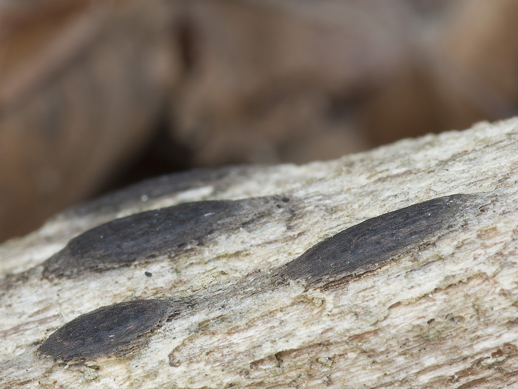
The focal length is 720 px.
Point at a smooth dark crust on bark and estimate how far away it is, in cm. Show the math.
Location: (153, 234)
Endpoints: (43, 265), (280, 199)
Size in the image = √((280 − 43)² + (265 − 199)²) = 246 px
True size ≈ 1.2 cm
Depth = focal length × true size / size in the image = 720 × 1.2 / 246 = 3.5 cm
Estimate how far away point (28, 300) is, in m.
0.035
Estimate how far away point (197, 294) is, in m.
0.033
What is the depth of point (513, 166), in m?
0.033
